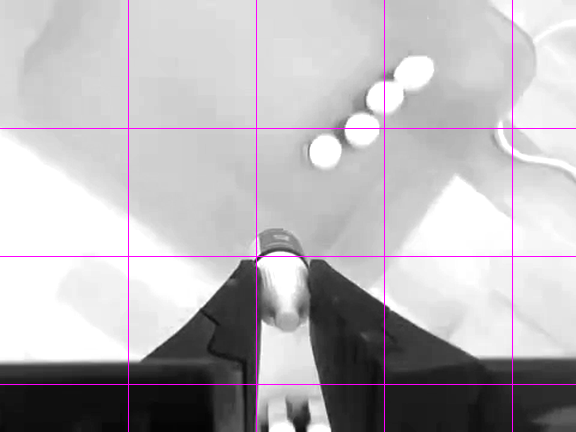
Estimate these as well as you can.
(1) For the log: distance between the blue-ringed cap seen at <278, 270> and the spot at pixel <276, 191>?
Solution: 161 mm.
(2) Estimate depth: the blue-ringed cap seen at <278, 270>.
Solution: 101 mm.
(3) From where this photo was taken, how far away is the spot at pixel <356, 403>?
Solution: 64 mm.
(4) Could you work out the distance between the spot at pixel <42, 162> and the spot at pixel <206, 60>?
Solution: 126 mm.
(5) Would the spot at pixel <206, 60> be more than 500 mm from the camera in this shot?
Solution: No.
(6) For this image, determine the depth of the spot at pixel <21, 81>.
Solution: 232 mm.
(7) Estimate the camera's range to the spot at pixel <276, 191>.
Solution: 259 mm.
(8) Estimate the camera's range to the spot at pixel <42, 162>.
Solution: 241 mm.
